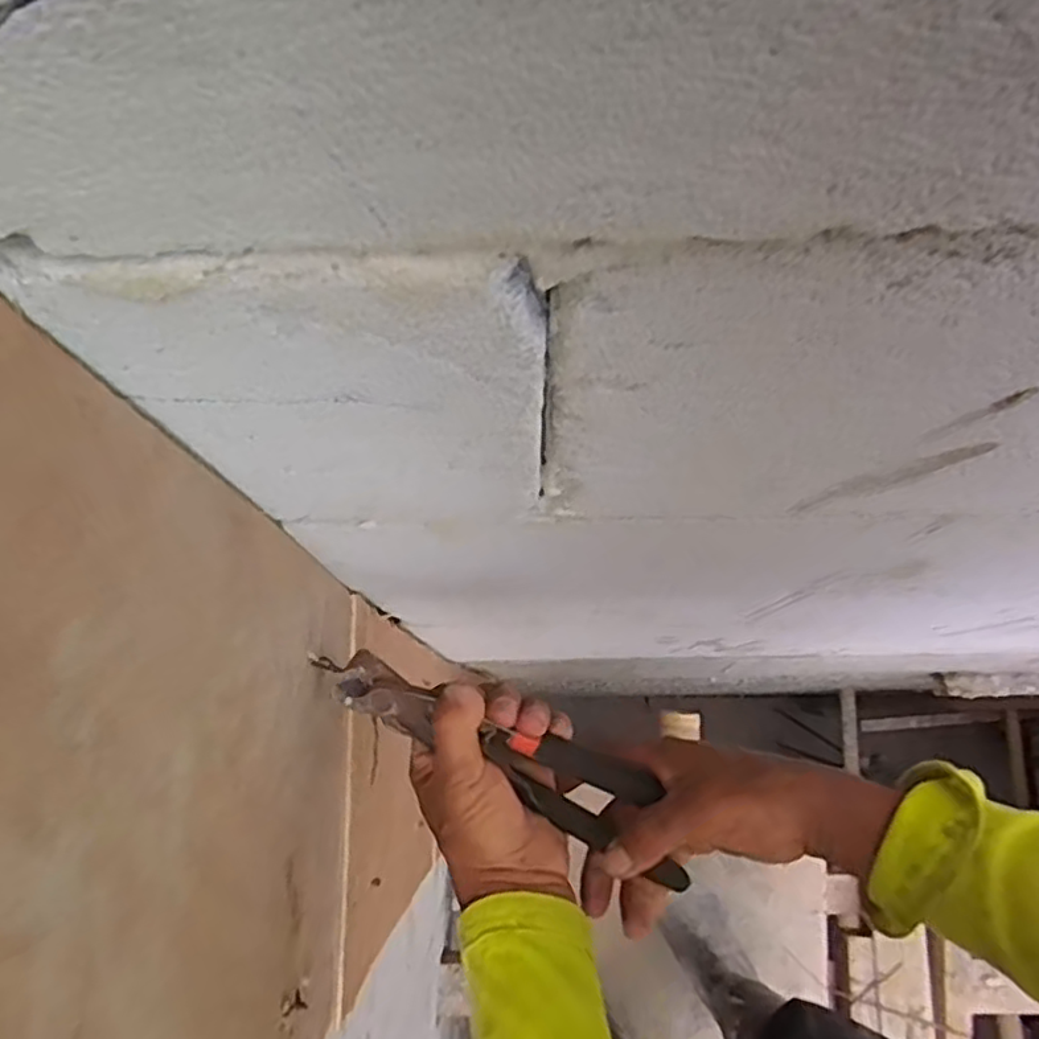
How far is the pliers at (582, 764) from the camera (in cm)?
40.9
